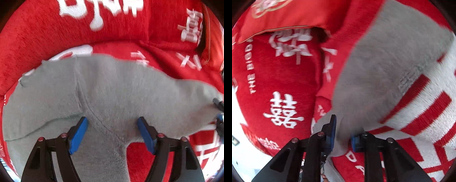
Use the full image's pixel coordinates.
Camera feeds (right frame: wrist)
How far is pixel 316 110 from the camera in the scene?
0.364m

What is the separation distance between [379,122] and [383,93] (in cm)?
3.7

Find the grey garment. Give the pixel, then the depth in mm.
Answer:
[379,63], 107 mm

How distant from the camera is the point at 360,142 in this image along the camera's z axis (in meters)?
0.071

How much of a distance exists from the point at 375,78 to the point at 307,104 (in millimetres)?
329

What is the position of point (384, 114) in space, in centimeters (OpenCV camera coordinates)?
(5.2, 2.3, 9.5)

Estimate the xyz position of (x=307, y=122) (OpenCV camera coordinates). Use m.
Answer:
(-0.181, 0.138, 0.410)

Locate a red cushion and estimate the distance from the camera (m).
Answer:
(278, 78), 0.268 m

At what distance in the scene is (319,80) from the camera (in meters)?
0.323

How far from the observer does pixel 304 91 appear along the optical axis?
0.335m

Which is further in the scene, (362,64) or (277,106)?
(277,106)

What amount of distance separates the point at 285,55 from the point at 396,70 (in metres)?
0.321

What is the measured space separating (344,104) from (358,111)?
0.029 m

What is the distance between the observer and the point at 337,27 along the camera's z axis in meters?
0.143

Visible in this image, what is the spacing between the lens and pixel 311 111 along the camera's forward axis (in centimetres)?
39.2

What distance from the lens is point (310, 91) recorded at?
34.7cm

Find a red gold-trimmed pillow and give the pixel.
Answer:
(288,15)

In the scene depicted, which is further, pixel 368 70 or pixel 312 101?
pixel 312 101

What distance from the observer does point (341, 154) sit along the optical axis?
0.138 m

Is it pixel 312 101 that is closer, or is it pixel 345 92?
pixel 345 92
